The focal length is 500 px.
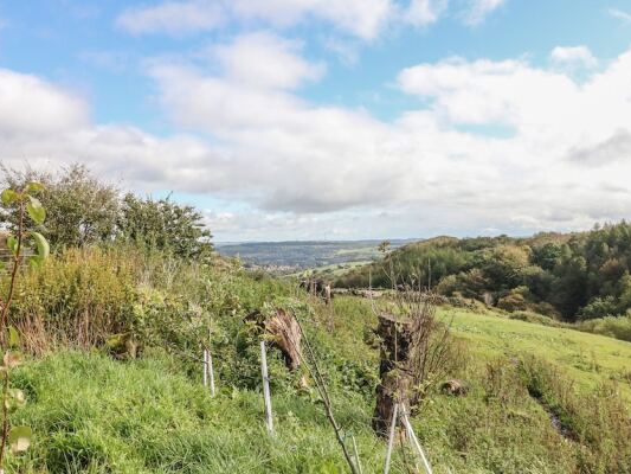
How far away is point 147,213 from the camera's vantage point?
59.8 ft

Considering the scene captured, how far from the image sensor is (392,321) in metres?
6.57

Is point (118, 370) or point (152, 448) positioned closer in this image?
point (152, 448)

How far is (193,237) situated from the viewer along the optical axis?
18.7 meters

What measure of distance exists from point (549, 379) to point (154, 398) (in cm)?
1199

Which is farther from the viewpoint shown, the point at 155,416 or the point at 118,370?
the point at 118,370

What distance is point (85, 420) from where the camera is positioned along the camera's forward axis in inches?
182

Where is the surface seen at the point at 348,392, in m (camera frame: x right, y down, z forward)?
(0.59, 2.74, 8.77)

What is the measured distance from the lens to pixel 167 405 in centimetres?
521

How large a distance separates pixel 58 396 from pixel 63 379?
0.70 m

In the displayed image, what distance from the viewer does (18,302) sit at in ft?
27.8

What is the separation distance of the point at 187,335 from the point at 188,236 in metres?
10.9

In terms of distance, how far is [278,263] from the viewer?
28.7 ft

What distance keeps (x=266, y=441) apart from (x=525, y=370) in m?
12.6

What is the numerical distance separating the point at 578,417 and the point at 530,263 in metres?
58.0

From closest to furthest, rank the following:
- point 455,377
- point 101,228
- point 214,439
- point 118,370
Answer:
point 214,439 → point 118,370 → point 455,377 → point 101,228

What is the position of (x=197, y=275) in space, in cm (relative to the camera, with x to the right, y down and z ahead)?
(-264, 86, 1128)

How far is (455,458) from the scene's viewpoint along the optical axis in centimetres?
596

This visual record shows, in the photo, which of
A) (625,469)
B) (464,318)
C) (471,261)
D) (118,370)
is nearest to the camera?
(118,370)

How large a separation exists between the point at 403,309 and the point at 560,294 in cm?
5585

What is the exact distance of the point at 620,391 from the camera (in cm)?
1405

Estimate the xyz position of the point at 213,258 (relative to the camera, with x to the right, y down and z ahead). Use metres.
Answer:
(-3.18, 0.69, 15.78)
